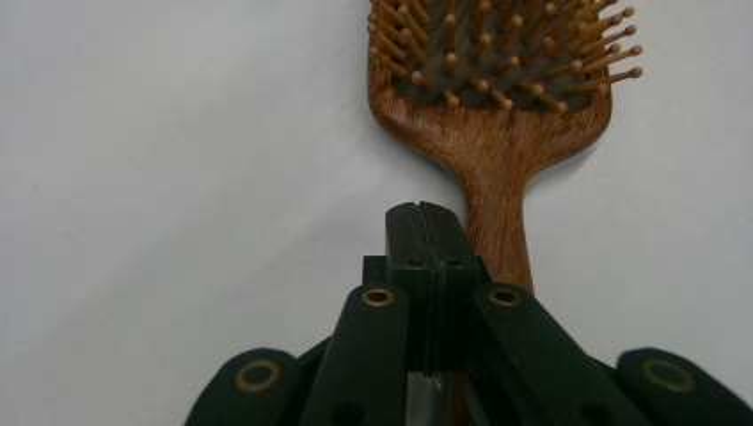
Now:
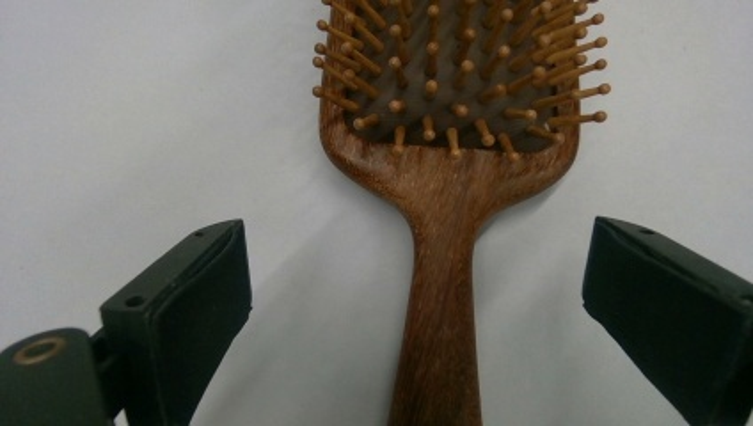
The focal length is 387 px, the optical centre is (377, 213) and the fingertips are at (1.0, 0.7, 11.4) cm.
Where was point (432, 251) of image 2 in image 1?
[485, 201]
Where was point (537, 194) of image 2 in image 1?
[577, 153]
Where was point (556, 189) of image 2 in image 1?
[592, 152]
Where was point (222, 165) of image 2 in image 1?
[268, 138]
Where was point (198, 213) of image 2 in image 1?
[245, 182]
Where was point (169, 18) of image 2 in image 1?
[213, 10]
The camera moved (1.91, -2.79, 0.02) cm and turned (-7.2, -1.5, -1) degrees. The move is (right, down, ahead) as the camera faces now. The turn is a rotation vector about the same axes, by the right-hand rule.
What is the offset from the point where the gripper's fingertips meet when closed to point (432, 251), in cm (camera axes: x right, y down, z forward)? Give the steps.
Match in image 1: (485, 201)
Lens distortion: small
Corrected for the turn = (485, 201) rotated by (7.2, 1.5, 1) degrees = (498, 154)
Shift in y = 154 - 251 = -97 px
Pixels from centre = 154 - 213 = -59 px
Depth = (focal length · move down - pixels from centre · move ahead) / shift = (387 · (-2.79) - (-59) · 0.02) / (-97) = (-1079.73 - (-1.18)) / (-97) = -1078.55 / (-97) = 11.1 cm
Right of the camera = (x - centre x) · depth / focal length = (432 - 377) · 11.1 / 387 = 1.6 cm
Down from the camera = (y - centre y) · depth / focal length = (251 - 213) · 11.1 / 387 = 1.1 cm
Offset = (right, down, depth) - fingertips = (1.6, 1.1, 11.1) - (1.0, 0.7, 11.4) = (0.6, 0.4, -0.3) cm
Between the fingers? yes
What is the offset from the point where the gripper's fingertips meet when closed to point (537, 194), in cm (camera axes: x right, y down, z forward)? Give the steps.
Match in image 1: (577, 153)
Lens distortion: small
Corrected for the turn = (577, 153) rotated by (7.2, 1.5, 1) degrees = (597, 104)
Shift in y = 104 - 194 = -90 px
Pixels from centre = 104 - 213 = -109 px
Depth = (focal length · move down - pixels from centre · move ahead) / shift = (387 · (-2.79) - (-109) · 0.02) / (-90) = (-1079.73 - (-2.18)) / (-90) = -1077.55 / (-90) = 12.0 cm
Right of the camera = (x - centre x) · depth / focal length = (537 - 377) · 12.0 / 387 = 5.0 cm
Down from the camera = (y - centre y) · depth / focal length = (194 - 213) · 12.0 / 387 = -0.6 cm
Offset = (right, down, depth) - fingertips = (5.0, -0.6, 12.0) - (1.0, 0.7, 11.4) = (4.0, -1.3, 0.6) cm
Between the fingers? maybe
